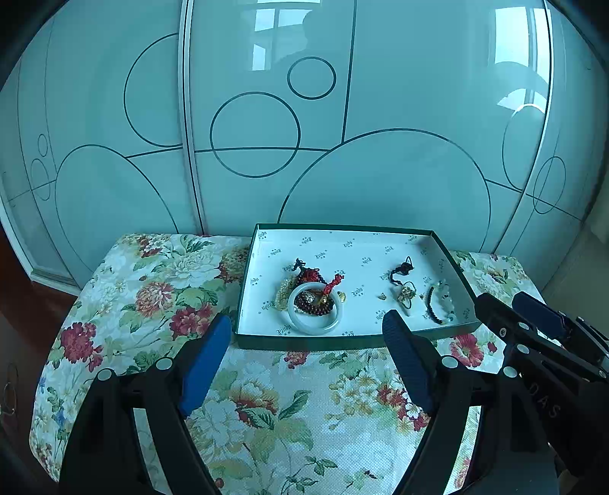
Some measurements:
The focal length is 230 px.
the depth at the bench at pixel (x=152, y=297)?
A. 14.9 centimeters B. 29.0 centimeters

B

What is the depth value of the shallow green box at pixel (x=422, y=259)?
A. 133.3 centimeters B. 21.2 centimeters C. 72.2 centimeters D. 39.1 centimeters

D

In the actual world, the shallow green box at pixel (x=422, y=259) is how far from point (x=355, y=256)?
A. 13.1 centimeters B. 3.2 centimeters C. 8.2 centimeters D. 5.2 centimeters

A

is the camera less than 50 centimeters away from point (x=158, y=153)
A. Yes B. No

A

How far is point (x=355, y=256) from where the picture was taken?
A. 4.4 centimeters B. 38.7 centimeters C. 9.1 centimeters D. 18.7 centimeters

B

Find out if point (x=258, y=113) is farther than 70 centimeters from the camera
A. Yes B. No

B

